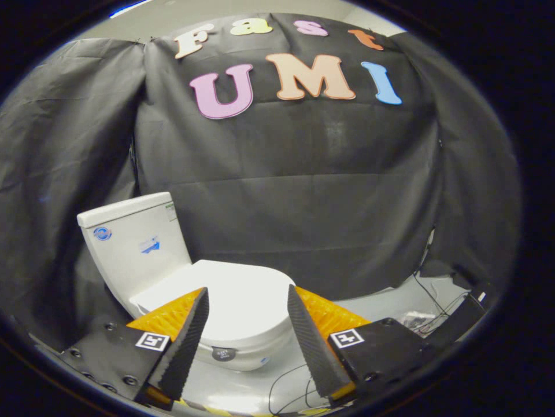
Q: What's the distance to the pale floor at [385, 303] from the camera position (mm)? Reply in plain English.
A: That's 677 mm.
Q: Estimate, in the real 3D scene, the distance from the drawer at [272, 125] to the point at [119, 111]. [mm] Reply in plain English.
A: I can't find the drawer in this picture.
